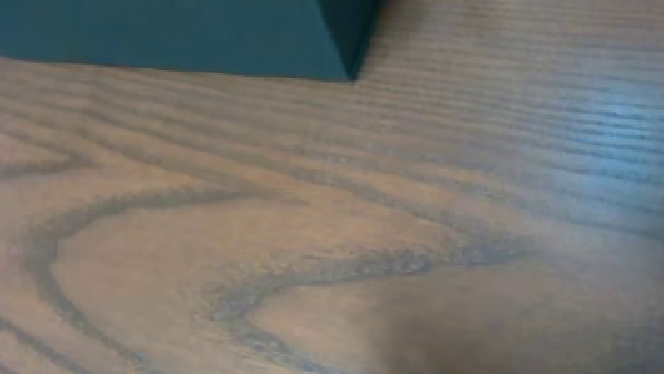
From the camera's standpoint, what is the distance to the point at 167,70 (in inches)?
10.65

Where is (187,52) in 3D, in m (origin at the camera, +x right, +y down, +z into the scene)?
(-0.061, -0.058, 0.247)

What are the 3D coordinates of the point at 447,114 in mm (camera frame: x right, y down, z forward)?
(47, -29, 214)

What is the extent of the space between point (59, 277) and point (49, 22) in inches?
4.43

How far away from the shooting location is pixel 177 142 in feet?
0.814

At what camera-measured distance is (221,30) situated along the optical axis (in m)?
0.227

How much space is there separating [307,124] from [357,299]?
0.081 metres

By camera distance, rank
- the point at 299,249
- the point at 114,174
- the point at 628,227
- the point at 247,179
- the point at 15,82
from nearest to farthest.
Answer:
the point at 628,227
the point at 299,249
the point at 247,179
the point at 114,174
the point at 15,82

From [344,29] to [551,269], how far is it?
0.124m

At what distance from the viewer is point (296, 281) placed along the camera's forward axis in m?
0.198

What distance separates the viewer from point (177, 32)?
9.30 inches

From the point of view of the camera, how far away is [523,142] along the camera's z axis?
0.199m

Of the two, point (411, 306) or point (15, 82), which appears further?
point (15, 82)

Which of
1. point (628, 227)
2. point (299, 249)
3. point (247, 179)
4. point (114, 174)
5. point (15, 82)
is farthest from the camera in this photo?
point (15, 82)

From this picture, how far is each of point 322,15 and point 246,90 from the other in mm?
61

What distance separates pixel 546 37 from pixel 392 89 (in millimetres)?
67

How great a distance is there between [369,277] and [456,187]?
46mm

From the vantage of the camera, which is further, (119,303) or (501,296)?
(119,303)

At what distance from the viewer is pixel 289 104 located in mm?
240

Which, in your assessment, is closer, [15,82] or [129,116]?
[129,116]

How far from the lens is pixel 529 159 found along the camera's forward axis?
19.4cm

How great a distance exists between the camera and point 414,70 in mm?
230

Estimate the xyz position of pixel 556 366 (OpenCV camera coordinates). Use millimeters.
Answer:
(70, 56, 158)
